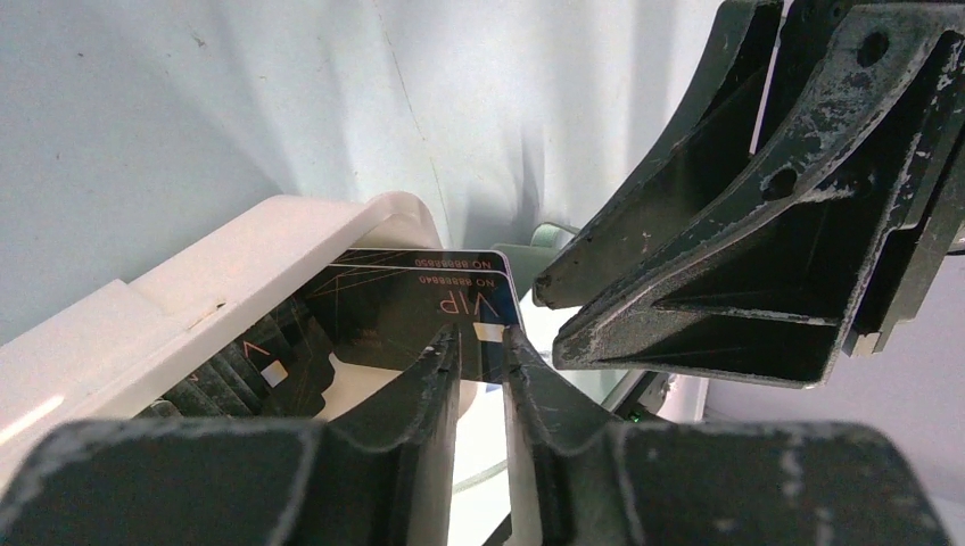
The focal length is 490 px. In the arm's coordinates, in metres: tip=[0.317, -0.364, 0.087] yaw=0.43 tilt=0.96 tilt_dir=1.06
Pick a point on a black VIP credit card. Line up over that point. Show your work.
Black VIP credit card: at (384, 307)
Spot straight below the gripper: (423, 312)
Offset right in the image ≈ -0.008 m
Offset up in the image ≈ 0.002 m
Image right, in the arm's axes = (cos(yaw), sin(yaw)) = (cos(0.43), sin(0.43)) = (0.909, 0.417)
Image up, in the arm's axes = (-sin(yaw), cos(yaw)) = (-0.417, 0.909)
Move = offset right · image right + offset up · image up = -0.008 · (0.909, 0.417) + 0.002 · (-0.417, 0.909) = (-0.008, -0.002) m
New position = tip + move = (0.317, -0.364) + (-0.008, -0.002) = (0.309, -0.366) m
Distance to move = √((-0.008)² + (-0.002)²) = 0.008 m
Lined up already (within 0.02 m)? 0.008 < 0.02, so yes
